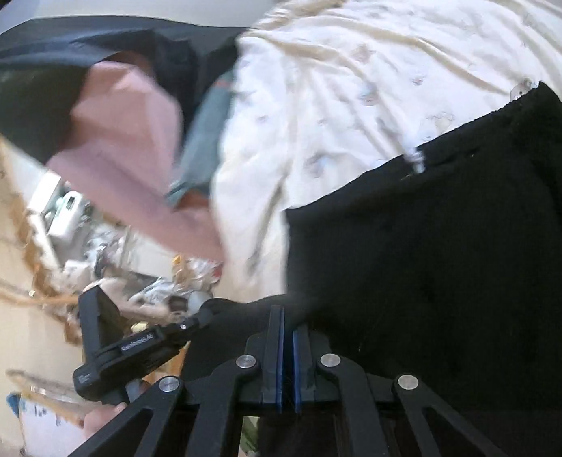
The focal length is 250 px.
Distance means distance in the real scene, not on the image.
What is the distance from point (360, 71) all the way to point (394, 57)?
73mm

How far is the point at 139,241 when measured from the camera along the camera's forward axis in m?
2.211

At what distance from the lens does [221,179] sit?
466 millimetres

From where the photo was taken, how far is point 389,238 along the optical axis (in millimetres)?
223

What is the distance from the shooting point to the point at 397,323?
18.9 centimetres

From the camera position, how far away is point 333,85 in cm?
43.1

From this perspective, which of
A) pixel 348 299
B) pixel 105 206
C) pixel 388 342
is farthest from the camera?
pixel 105 206

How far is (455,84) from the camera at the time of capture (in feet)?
0.750

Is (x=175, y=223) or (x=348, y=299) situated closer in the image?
(x=348, y=299)

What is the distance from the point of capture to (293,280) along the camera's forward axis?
31.0 cm

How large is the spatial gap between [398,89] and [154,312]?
56.60 inches

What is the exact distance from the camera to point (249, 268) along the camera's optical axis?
44.6cm

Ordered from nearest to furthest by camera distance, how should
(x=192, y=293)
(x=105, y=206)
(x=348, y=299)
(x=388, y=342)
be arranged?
1. (x=388, y=342)
2. (x=348, y=299)
3. (x=105, y=206)
4. (x=192, y=293)

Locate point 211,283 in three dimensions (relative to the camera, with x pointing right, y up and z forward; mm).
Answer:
(-587, -451, 1997)

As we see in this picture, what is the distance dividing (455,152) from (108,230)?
3093 mm

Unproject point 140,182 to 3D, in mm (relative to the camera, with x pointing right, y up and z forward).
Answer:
(-432, 150, 675)

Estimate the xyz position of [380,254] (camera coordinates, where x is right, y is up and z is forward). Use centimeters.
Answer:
(9.6, -2.4, 22.6)

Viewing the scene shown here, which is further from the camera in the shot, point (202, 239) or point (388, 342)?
point (202, 239)

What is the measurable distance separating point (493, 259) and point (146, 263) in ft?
8.248

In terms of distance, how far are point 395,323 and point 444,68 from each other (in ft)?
1.141

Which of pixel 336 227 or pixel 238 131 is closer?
pixel 336 227

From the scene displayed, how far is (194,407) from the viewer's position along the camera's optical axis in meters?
0.059

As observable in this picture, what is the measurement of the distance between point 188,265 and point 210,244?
55.93 inches
